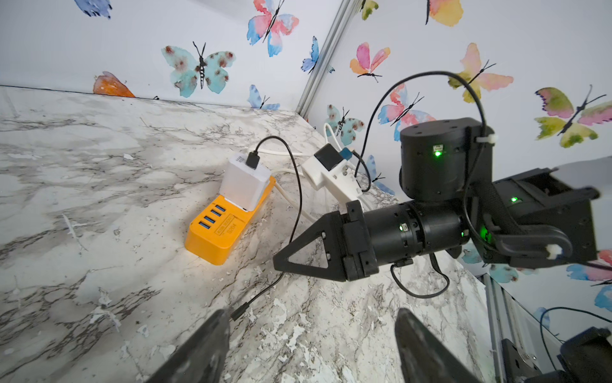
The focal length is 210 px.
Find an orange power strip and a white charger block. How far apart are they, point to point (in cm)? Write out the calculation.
Orange power strip: at (217, 226), depth ≈ 24.4 cm
White charger block: at (245, 181), depth ≈ 25.9 cm
Offset across the image ≈ 5.6 cm
Depth offset = 25.9 - 24.4 = 1.5 cm
Straight-line distance = √(offset across the image² + depth offset²) = √(5.6² + 1.5²) = 5.8 cm
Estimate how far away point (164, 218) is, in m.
0.254
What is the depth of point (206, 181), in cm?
32.5
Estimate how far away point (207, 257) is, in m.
0.240
